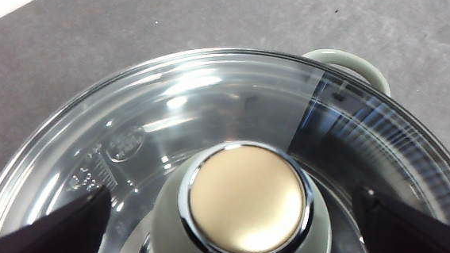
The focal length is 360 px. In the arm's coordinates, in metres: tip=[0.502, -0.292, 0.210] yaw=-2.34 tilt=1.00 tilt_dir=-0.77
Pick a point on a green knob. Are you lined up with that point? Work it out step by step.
Green knob: at (242, 228)
Going straight down, the gripper lands at: (231, 195)
Error right in the image ≈ 0.004 m
Error up in the image ≈ -0.014 m
Image right, in the arm's axes = (cos(yaw), sin(yaw)) = (cos(-2.34), sin(-2.34)) = (-0.696, -0.718)
Image up, in the arm's axes = (-sin(yaw), cos(yaw)) = (0.718, -0.696)
Move = error right × image right + error up × image up = 0.004 × (-0.696, -0.718) + (-0.014) × (0.718, -0.696) = (-0.013, 0.007) m
Target = tip + move = (0.502, -0.292) + (-0.013, 0.007) = (0.489, -0.285) m
Length of the move = √((-0.013)² + 0.007²) = 0.015 m
Lined up (within 0.02 m)? 0.015 < 0.02, so yes
